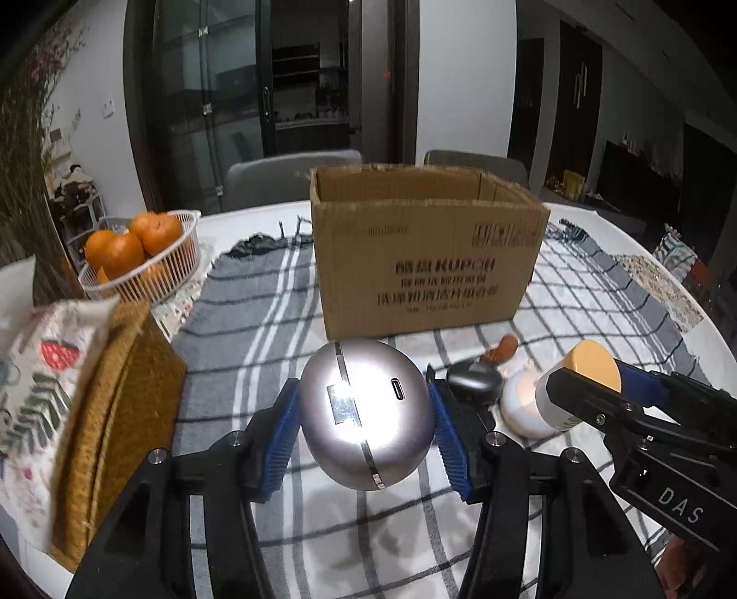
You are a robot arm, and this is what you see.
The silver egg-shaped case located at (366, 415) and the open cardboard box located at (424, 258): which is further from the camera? the open cardboard box
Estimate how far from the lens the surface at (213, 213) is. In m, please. 1.487 m
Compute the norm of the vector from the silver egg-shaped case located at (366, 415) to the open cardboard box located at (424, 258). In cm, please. 17.7 cm
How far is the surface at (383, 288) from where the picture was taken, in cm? 25.8 cm
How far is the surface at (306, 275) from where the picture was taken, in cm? 39.0 cm
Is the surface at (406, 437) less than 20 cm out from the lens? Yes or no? yes
